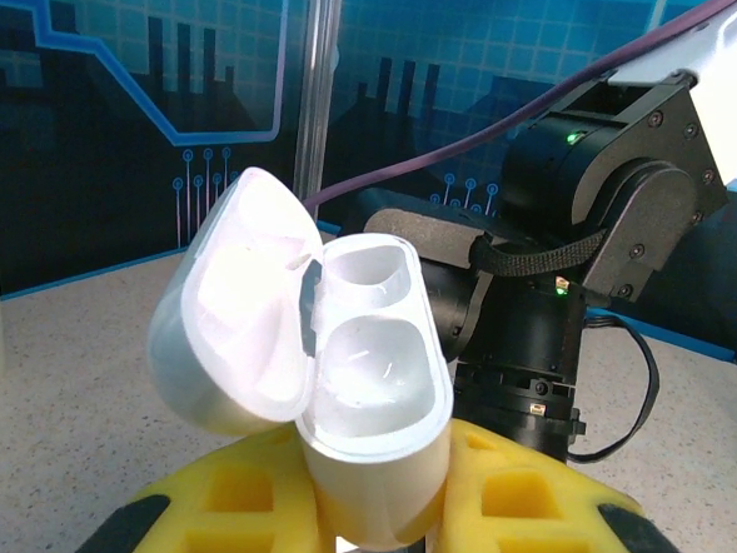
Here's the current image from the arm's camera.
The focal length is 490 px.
Prompt: 1 inch: is the case at column 369, row 384 farther than that from the camera?
Response: yes

Prompt: Point column 379, row 162 — depth in inches? Round it. Reply in plain English.
Response: From where the picture was taken, point column 379, row 162 is about 34 inches away.

Prompt: I'm wondering how far point column 492, row 242 is from the case at column 369, row 384. [inches] Round it. Reply in plain English.
Response: As the crow flies, the case at column 369, row 384 to point column 492, row 242 is 6 inches.

Prompt: Range to point column 71, row 320 in inches? Round it. Reply in plain English.
Response: Point column 71, row 320 sits 19 inches from the camera.

Prompt: Point column 492, row 242 or point column 262, row 312: which one is farther away from the camera? Reply in plain English.
Response: Given point column 492, row 242 and point column 262, row 312, the farther one from the lens is point column 492, row 242.

Prompt: Judge whether point column 237, row 295 lies more than 1 inch away from the camera.
Response: yes

Prompt: Along the viewing direction, how far away is point column 723, row 108 in inches? Round it. Reply in plain English.
Response: Seen from the camera, point column 723, row 108 lies at a depth of 7 inches.

